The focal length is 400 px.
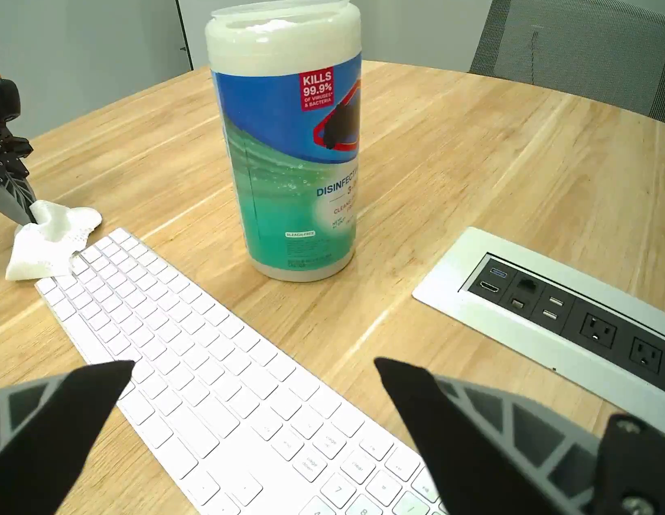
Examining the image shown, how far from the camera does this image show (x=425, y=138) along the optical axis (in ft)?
1.866

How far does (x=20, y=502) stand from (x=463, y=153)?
563 mm

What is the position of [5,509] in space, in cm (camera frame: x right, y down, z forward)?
(-5.4, 4.4, 5.1)

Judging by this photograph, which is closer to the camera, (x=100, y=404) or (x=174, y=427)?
(x=100, y=404)

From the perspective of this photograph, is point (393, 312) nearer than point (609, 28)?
Yes

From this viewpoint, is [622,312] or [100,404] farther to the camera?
[622,312]

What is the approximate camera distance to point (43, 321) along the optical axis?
321mm

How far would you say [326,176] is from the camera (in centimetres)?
29.1

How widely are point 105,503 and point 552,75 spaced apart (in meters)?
1.062

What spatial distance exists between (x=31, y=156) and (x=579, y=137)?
890 mm

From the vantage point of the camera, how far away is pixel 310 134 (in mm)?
266

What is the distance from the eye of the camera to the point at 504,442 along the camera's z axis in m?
0.073

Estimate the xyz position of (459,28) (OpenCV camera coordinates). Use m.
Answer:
(0.770, -1.332, 2.294)

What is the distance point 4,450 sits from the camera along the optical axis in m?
0.053

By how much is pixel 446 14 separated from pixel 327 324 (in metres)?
2.547

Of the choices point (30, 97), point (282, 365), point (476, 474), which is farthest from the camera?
point (30, 97)

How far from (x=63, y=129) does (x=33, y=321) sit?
0.548 meters

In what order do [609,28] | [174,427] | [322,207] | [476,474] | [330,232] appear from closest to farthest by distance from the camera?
[476,474] → [174,427] → [322,207] → [330,232] → [609,28]

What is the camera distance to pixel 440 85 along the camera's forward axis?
2.401ft

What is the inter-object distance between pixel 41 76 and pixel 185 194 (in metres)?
1.691

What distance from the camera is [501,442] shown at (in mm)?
73

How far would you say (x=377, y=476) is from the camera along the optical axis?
23.1 cm

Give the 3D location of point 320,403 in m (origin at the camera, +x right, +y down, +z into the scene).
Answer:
(-0.006, 0.098, 0.264)
